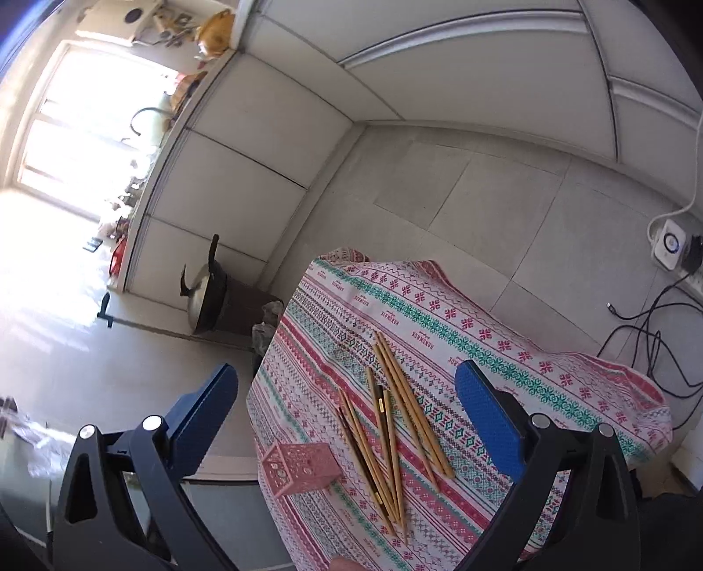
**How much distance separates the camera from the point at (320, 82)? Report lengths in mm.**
823 millimeters

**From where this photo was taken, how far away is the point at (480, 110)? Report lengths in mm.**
504 millimeters

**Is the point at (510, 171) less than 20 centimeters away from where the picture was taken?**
No

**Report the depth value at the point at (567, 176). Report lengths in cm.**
43.8 centimeters

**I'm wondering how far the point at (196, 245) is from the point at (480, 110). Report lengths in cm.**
118.6 centimeters

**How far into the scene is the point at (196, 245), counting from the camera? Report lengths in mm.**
1075 millimeters

